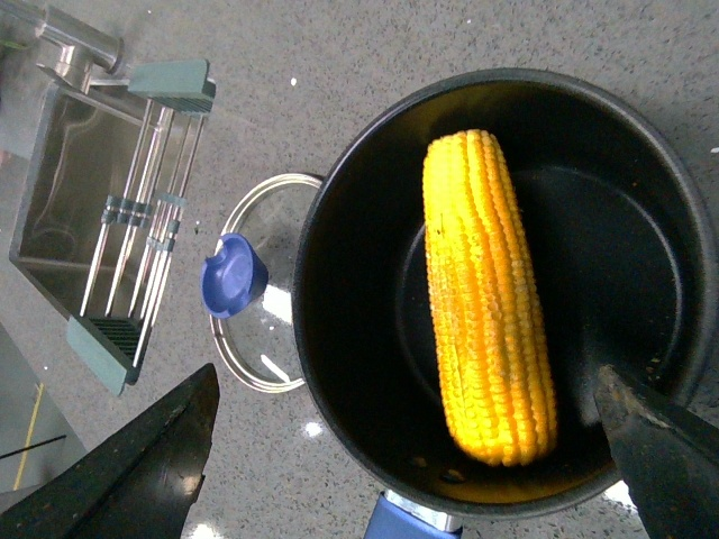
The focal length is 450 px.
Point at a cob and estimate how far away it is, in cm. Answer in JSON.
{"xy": [489, 298], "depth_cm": 19.5}
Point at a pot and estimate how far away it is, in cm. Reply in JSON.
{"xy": [360, 337], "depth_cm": 25.0}
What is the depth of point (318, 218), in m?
0.223
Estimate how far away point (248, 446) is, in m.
0.356
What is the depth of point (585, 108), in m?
0.153
